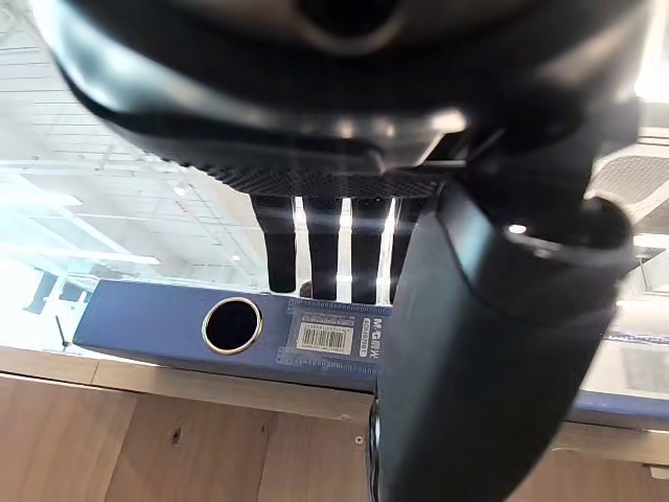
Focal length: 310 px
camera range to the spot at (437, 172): 0.063m
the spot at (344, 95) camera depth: 0.044m
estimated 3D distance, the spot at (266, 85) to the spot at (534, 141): 0.039m
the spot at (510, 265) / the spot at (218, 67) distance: 0.049m
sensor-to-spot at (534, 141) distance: 0.044m
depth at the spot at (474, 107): 0.042m
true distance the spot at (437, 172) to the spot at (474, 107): 0.021m
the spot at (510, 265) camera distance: 0.044m
